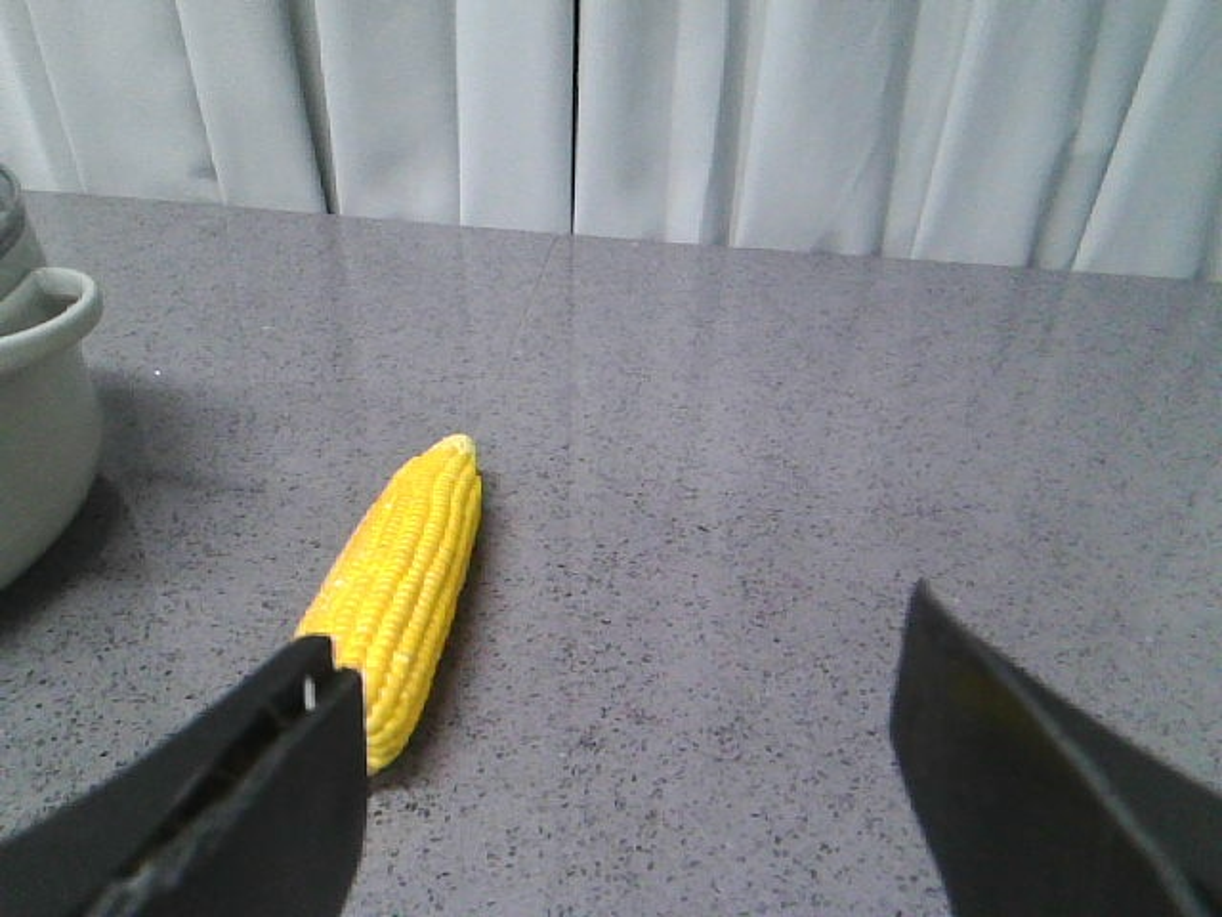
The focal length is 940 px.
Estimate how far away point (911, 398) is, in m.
0.560
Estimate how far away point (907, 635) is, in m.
0.109
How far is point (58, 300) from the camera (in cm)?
36.7
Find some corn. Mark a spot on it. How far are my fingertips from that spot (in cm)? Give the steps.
Where the fingertips would meet: at (629, 694), depth ≈ 11.7 cm
Corn: at (388, 597), depth ≈ 33.3 cm
Ahead = object depth - fingertip depth = 33.3 - 11.7 = 21.6 cm
Right of the fingertips ≈ -8.0 cm
Down from the fingertips ≈ 2.5 cm
Distance = √(ahead² + right² + down²) = √(21.6² + (-8.0)² + 2.5²) = 23.2 cm
